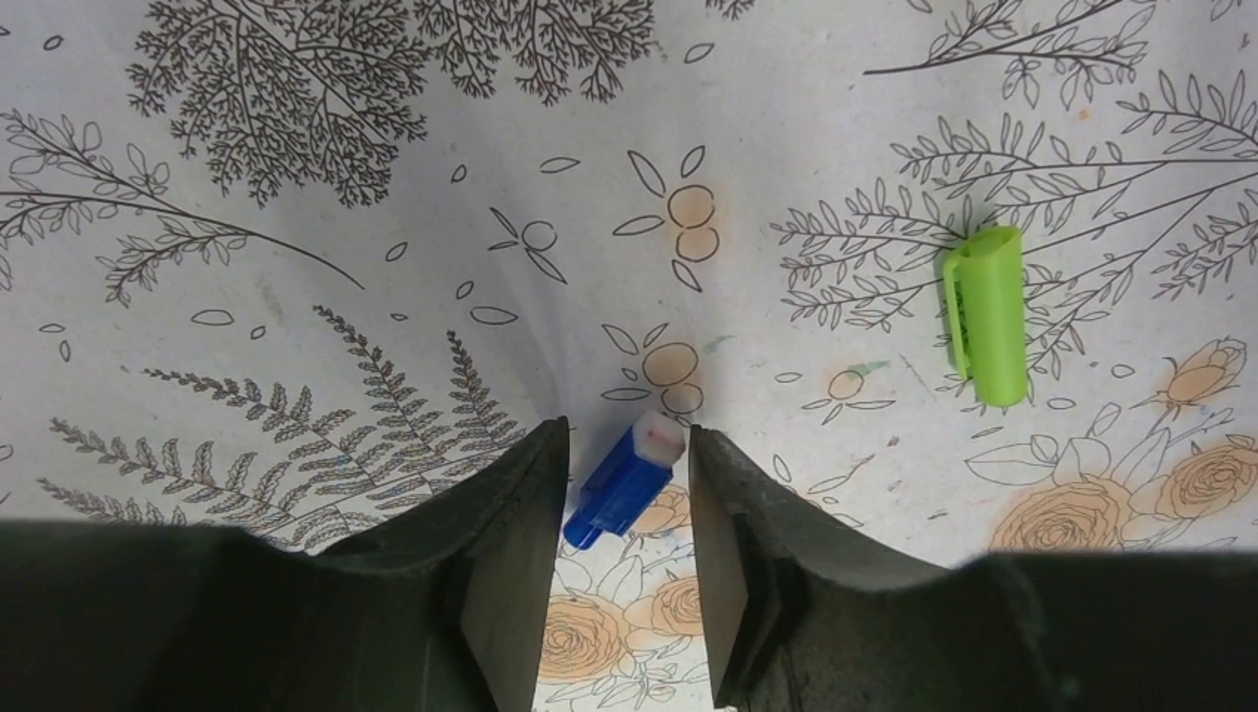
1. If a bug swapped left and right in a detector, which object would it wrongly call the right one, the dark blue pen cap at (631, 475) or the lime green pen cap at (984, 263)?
The dark blue pen cap.
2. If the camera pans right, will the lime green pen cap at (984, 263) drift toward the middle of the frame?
Yes.
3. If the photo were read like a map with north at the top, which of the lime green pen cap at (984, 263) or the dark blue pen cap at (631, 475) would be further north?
The lime green pen cap.
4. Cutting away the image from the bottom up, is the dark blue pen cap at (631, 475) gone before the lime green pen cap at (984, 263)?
Yes.
